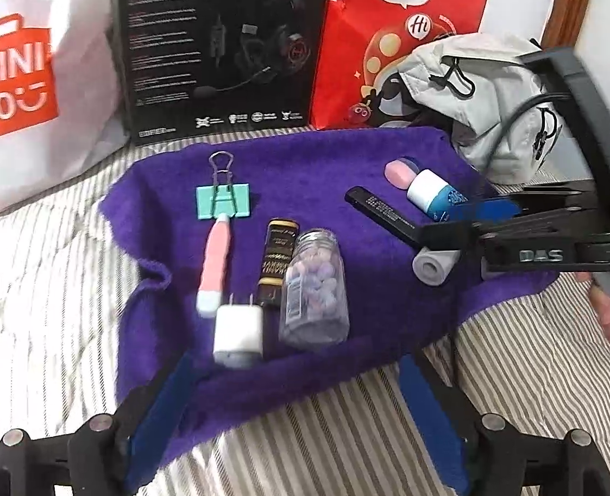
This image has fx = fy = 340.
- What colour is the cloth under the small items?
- Purple
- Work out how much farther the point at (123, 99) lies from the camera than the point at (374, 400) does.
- around 10 cm
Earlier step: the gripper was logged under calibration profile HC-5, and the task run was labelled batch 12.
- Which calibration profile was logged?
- The logged calibration profile was HC-5.
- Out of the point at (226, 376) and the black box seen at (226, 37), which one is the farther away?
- the black box seen at (226, 37)
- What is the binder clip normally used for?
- Holding sheets of paper together
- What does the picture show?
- Various small items lie on a cloth over a striped bedspread, with robot gripper parts in view and a box and bags behind.
